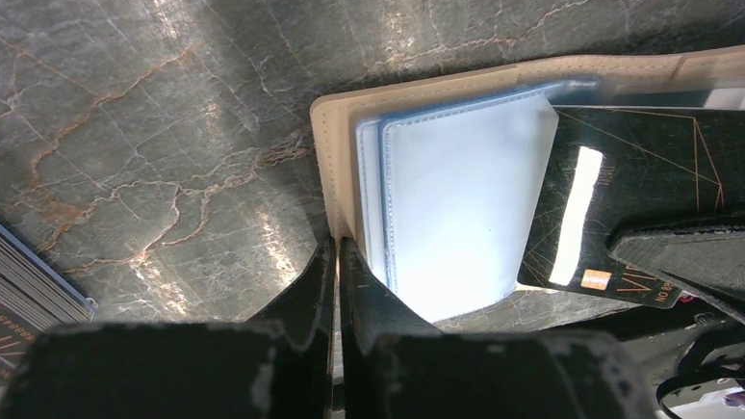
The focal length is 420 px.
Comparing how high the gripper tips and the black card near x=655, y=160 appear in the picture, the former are lower.
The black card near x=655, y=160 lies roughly 10.2 centimetres from the fingertips.
